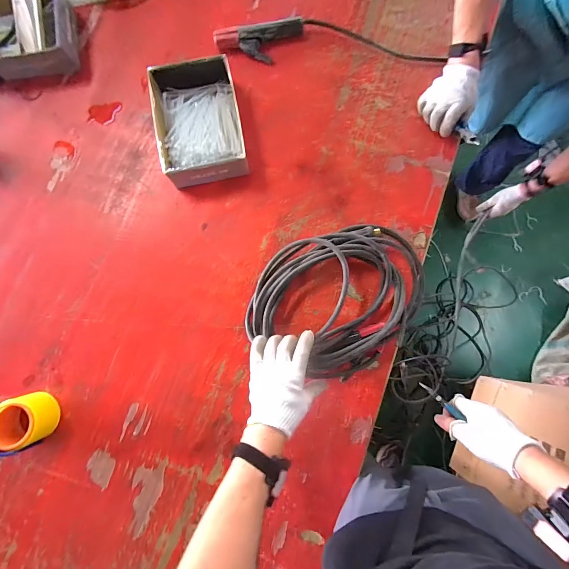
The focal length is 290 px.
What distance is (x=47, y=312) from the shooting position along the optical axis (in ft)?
2.095

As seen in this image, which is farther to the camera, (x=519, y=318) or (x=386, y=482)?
(x=519, y=318)

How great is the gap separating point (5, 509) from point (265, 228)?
0.766m

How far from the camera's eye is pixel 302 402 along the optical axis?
49.6 centimetres

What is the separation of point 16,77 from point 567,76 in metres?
1.423

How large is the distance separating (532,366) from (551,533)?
1.288 metres

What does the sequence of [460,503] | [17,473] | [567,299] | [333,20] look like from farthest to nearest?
[567,299] → [333,20] → [17,473] → [460,503]

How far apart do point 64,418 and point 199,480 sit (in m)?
0.311

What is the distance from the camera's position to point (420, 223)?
0.639 meters

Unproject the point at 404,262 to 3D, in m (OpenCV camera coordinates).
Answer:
(0.249, -0.046, 0.609)

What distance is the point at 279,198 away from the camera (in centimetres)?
65.5

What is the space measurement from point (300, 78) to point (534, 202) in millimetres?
1414

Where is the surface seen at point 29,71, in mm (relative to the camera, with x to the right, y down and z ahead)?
(-590, -493, 679)

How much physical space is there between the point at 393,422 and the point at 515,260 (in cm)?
98.4

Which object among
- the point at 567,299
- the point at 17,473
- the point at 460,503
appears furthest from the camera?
the point at 567,299

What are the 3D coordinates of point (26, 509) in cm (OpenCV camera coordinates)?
(-51.0, 44.6, 58.1)

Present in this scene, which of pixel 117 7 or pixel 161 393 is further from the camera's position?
pixel 117 7

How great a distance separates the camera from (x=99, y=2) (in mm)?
709

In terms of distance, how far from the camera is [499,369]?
1390 millimetres

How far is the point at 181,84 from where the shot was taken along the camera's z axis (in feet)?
2.199

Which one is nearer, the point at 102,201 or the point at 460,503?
the point at 460,503

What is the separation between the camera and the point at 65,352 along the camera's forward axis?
623 mm

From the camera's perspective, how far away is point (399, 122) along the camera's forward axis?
0.665 m
